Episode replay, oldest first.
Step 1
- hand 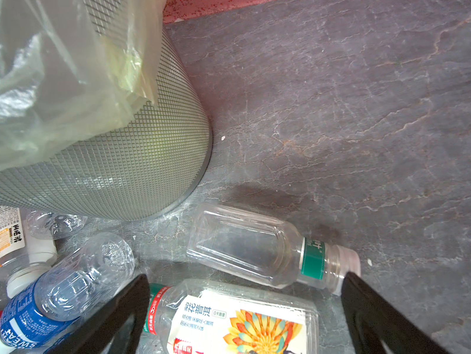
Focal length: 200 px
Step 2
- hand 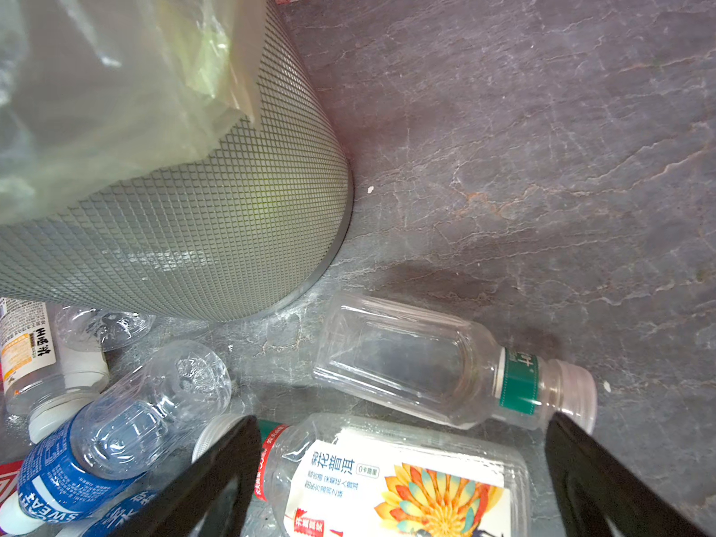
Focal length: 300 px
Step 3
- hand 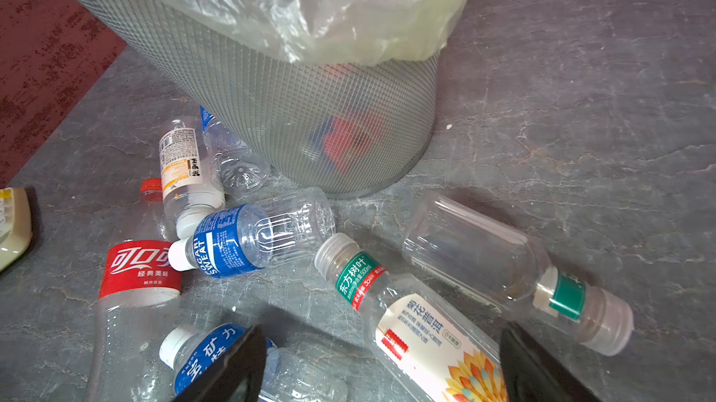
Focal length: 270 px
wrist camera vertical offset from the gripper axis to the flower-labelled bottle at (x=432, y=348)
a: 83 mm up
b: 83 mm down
b: 83 mm down
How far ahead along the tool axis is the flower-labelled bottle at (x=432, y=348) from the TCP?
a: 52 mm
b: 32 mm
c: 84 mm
a: 52 mm
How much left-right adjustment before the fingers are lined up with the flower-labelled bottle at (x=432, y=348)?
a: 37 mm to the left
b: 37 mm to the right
b: 37 mm to the right
